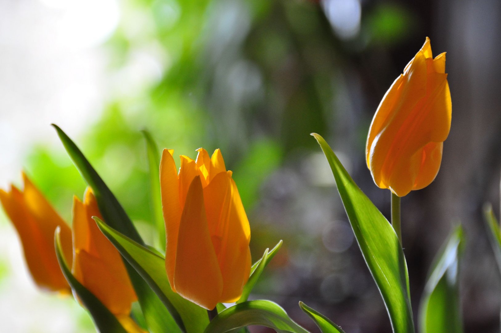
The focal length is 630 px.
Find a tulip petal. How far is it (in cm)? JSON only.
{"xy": [170, 209], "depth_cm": 21.8}
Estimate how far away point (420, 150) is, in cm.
22.6
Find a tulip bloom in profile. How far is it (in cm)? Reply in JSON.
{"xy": [205, 229], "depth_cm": 21.1}
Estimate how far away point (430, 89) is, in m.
0.218
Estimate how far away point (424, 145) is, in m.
0.222
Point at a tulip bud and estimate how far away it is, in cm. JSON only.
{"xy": [411, 126], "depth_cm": 22.1}
